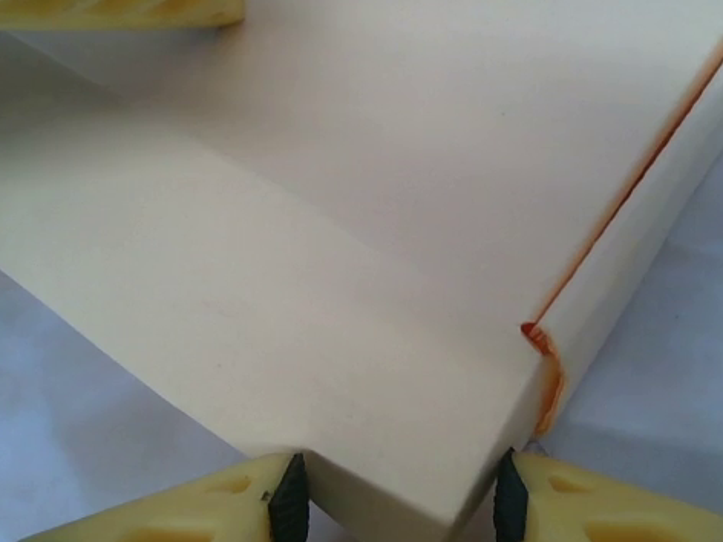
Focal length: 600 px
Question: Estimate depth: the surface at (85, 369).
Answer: It's 5.3 inches away.

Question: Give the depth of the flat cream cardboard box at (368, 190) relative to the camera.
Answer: Depth: 3.9 inches.

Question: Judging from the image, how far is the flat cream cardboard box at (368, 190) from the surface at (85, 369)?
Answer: Around 3.1 inches, point to point.

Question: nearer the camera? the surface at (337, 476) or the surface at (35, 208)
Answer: The surface at (337, 476) is in front.

